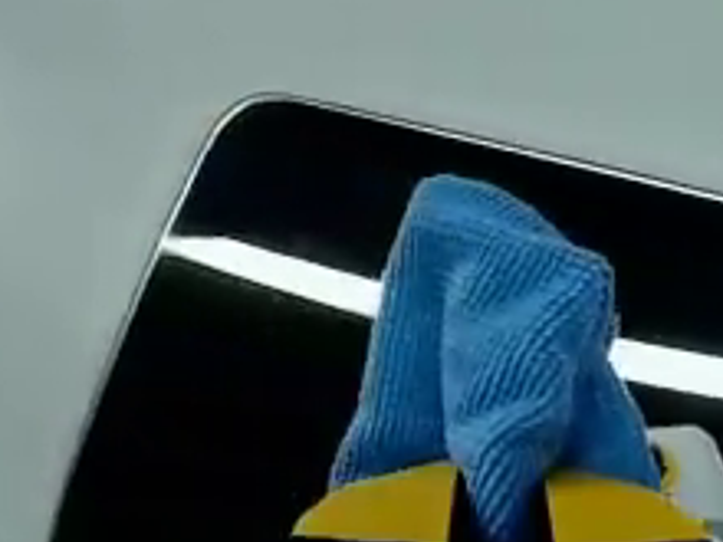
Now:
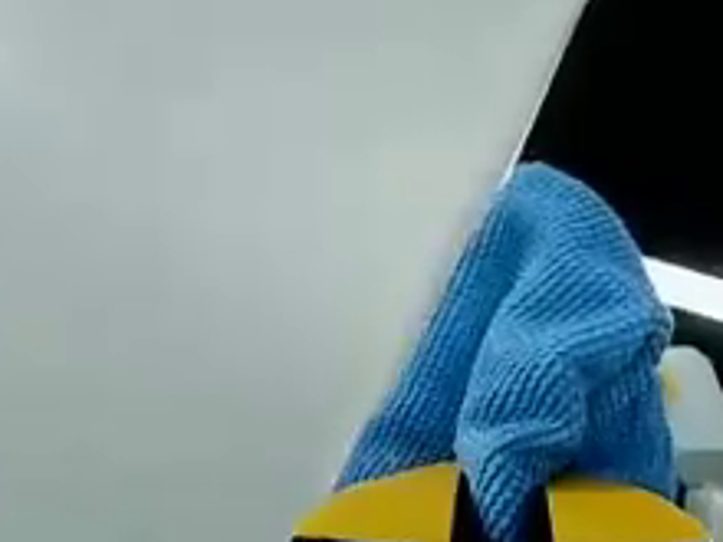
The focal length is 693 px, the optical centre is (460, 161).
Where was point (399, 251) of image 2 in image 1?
[70, 351]
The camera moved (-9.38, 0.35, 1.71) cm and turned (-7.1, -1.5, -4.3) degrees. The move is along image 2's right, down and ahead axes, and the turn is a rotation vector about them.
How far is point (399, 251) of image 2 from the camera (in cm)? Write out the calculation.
In image 1: (70, 351)
Lens distortion: too large to triangulate
Estimated depth ≈ 15.7 cm
